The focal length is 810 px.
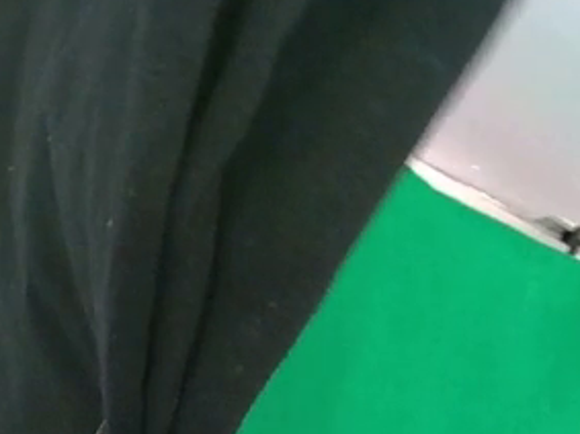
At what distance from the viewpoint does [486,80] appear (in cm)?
35.4

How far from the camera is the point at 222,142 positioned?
0.131 m

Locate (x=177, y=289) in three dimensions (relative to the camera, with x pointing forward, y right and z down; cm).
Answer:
(11.8, -1.7, 1.1)

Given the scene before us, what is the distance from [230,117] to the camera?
0.133 metres

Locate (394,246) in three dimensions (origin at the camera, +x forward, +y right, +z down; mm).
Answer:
(348, 42, 13)

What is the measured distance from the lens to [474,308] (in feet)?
1.182

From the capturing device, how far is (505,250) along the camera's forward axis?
0.376 m

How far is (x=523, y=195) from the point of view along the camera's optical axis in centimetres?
43.8

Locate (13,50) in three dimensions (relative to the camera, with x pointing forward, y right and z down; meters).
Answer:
(0.220, -0.076, -0.046)

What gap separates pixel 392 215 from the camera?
349 millimetres

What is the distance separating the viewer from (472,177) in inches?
17.13

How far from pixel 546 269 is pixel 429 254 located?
0.215 ft

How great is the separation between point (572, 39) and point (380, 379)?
14.4 cm

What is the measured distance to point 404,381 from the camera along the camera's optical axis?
33.8 centimetres
